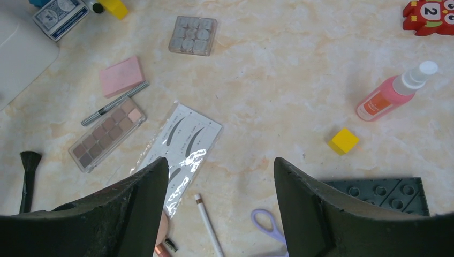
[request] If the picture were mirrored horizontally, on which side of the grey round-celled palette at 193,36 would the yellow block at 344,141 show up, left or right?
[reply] left
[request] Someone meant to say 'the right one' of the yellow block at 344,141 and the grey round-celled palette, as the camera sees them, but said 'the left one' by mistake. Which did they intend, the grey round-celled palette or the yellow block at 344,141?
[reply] the yellow block
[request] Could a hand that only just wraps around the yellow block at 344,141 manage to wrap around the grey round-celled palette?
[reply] no
